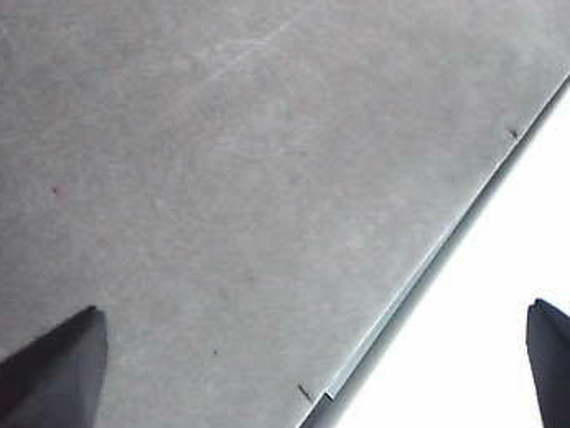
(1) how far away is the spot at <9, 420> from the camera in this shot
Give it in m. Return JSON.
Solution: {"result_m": 0.094}
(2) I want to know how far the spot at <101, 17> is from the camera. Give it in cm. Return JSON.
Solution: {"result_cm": 36.3}
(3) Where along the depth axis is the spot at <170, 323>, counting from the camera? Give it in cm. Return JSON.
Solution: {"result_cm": 33.5}
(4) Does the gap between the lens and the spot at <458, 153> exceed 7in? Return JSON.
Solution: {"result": true}
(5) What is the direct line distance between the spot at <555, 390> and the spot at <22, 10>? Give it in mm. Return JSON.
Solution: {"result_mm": 310}
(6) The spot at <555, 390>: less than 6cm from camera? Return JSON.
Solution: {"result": false}
